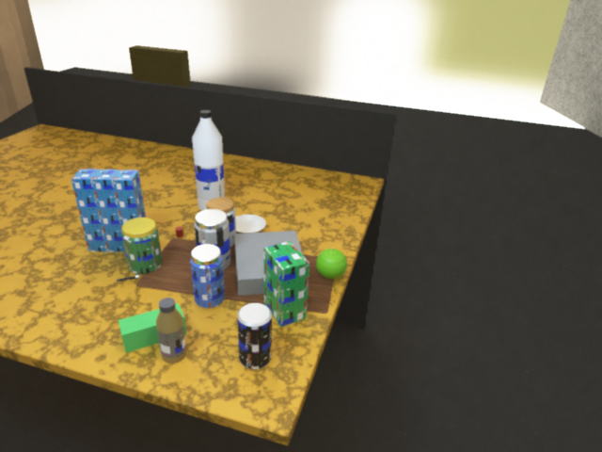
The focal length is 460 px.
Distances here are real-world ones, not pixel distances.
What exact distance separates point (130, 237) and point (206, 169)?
0.361 meters

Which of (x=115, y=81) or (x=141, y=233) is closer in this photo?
(x=141, y=233)

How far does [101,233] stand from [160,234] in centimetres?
17.0

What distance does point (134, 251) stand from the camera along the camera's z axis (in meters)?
1.123

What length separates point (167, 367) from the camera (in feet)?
2.990

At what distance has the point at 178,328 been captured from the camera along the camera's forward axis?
0.885 meters

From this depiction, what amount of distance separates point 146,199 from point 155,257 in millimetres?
420

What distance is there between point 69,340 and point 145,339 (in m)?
0.168

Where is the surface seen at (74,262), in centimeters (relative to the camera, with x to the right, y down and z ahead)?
(-59.4, 9.5, 120.0)

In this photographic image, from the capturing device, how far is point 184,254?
1247 mm

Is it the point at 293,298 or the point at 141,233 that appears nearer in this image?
the point at 293,298

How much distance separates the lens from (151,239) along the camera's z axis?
1.128 metres

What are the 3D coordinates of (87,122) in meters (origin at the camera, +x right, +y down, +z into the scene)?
(-0.944, -0.454, 2.014)

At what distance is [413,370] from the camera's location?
1.916m

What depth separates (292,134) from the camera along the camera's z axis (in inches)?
68.83

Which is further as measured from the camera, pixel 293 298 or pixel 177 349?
pixel 293 298

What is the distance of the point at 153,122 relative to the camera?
1910 millimetres

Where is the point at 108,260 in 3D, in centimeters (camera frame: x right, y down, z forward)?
(-51.1, 9.1, 121.3)

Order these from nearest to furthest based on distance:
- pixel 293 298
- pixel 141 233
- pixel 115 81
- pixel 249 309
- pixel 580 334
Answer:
pixel 249 309 < pixel 293 298 < pixel 141 233 < pixel 115 81 < pixel 580 334

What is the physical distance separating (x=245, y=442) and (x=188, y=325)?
80.2cm

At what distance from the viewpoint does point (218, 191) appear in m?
1.434

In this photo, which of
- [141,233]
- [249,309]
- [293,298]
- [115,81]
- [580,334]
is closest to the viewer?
[249,309]

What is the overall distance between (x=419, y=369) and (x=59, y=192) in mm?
1542
